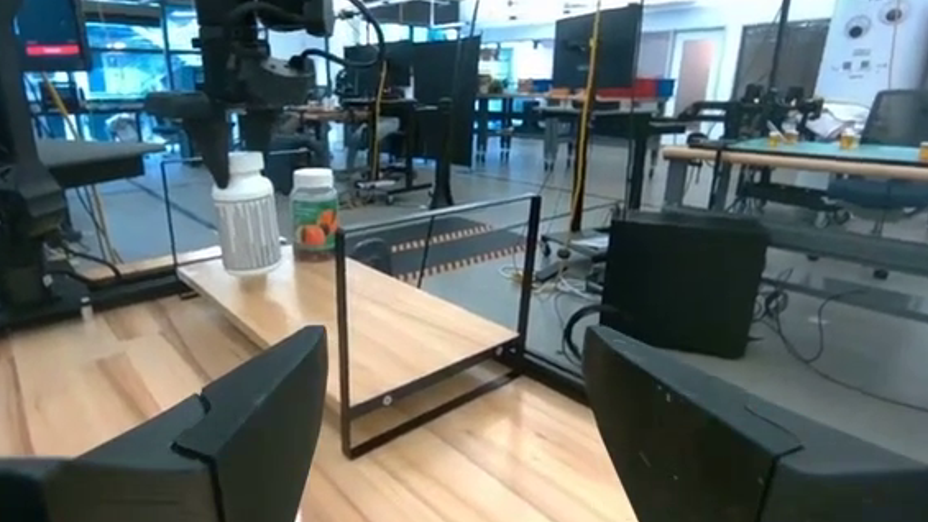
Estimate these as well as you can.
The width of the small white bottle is 6.2 cm.
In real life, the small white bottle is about 13.4 cm long.
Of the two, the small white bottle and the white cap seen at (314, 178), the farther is the white cap.
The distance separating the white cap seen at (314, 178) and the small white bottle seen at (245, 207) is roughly 13.7 cm.
